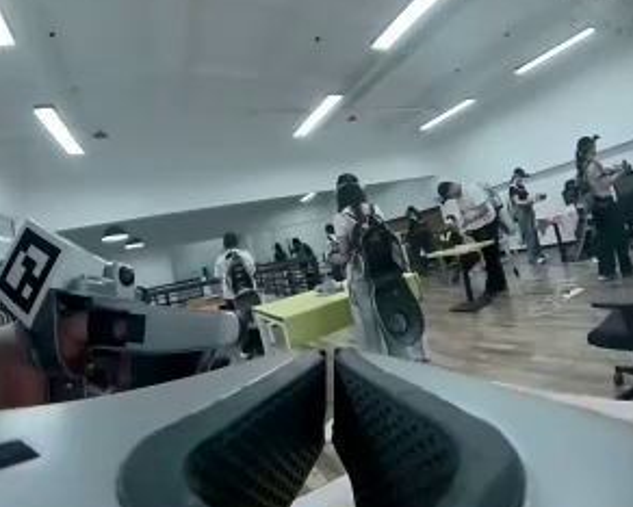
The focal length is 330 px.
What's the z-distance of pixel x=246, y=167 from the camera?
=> I'd say 527.8 centimetres.
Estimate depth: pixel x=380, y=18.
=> It's about 325.4 centimetres away.
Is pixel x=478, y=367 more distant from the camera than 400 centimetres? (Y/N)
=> N
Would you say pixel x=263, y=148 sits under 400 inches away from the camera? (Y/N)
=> Y
